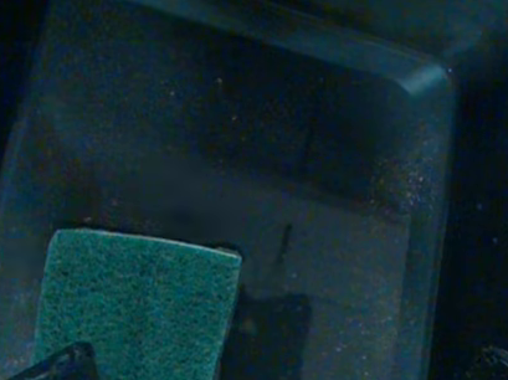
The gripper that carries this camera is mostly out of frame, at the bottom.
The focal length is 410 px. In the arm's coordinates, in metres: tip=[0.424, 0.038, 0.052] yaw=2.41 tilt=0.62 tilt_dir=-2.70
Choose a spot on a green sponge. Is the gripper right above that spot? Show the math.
Green sponge: pixel (139, 292)
Where the gripper would land: (239, 330)
Gap right in the image ≈ -0.035 m
Gap up in the image ≈ 0.016 m
Image right, in the arm's axes = (cos(yaw), sin(yaw)) = (cos(2.41), sin(2.41)) = (-0.744, 0.668)
Image up, in the arm's axes = (-sin(yaw), cos(yaw)) = (-0.668, -0.744)
Move = gap right * image right + gap up * image up = -0.035 * (-0.744, 0.668) + 0.016 * (-0.668, -0.744) = (0.015, -0.035) m
Target = tip + move = (0.424, 0.038) + (0.015, -0.035) = (0.439, 0.003) m
Length of the move = sqrt(0.015^2 + (-0.035)^2) = 0.038 m
Lined up (within 0.02 m)? 0.038 >= 0.02, so no
